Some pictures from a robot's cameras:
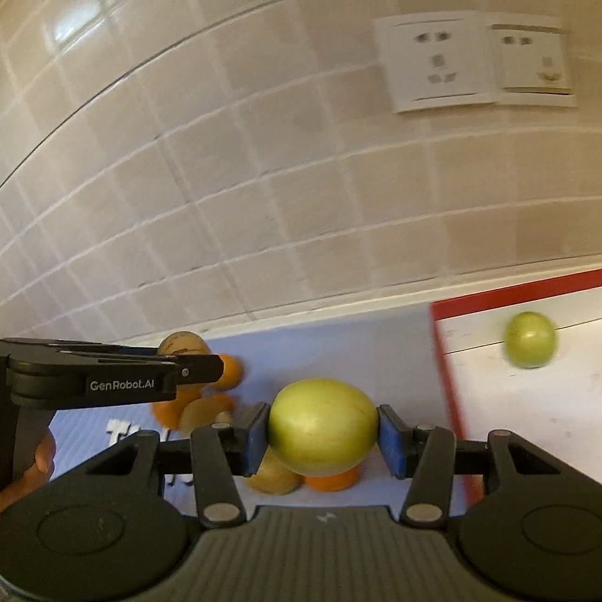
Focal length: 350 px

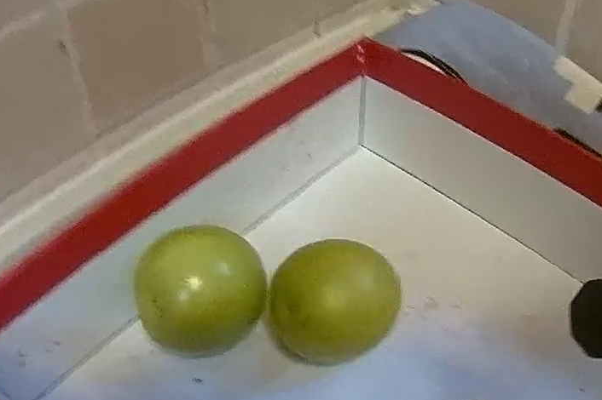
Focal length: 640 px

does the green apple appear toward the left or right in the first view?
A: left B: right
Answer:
B
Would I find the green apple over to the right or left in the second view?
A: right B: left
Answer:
B
